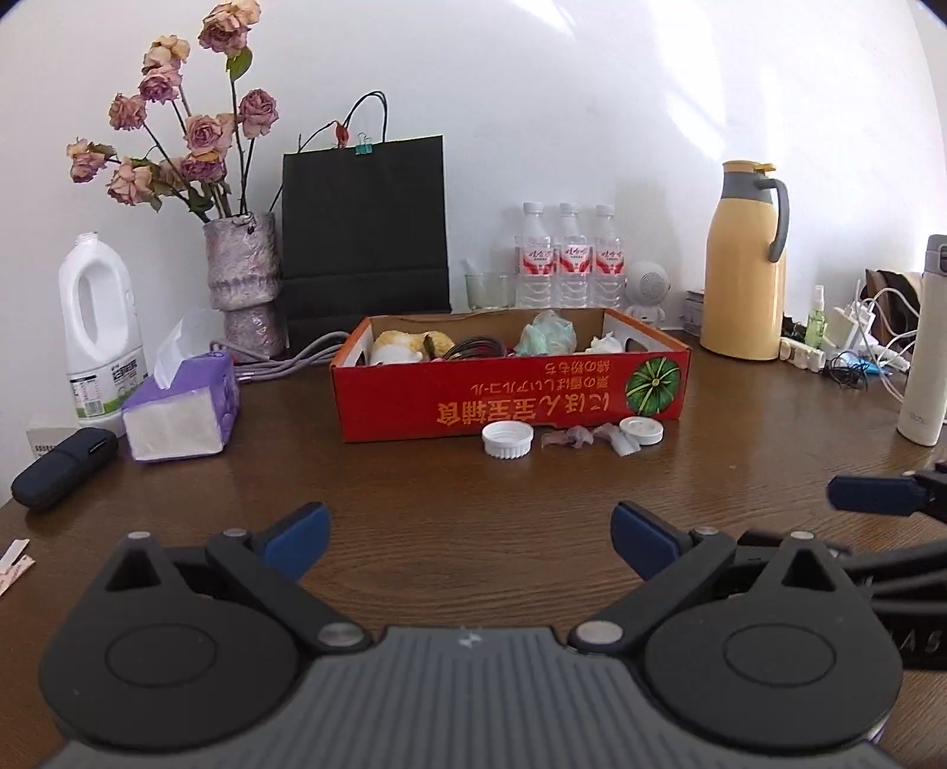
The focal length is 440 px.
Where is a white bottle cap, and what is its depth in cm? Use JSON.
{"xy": [504, 439], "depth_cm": 35.2}
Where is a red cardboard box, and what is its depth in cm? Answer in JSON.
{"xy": [432, 398], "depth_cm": 37.1}
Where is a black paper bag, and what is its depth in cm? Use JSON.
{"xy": [363, 220], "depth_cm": 59.7}
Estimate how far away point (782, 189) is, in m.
0.460
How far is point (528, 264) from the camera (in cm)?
68.9
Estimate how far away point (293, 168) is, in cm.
56.4
